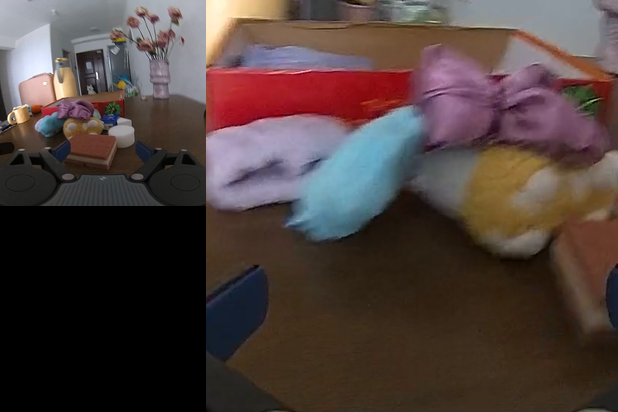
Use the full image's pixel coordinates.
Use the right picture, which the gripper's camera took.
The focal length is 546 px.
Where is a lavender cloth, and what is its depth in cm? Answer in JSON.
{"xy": [268, 161], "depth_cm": 31.1}
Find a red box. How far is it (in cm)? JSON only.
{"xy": [312, 95], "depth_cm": 36.9}
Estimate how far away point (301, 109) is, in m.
0.372
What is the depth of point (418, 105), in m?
0.299
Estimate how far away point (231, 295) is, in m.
0.116
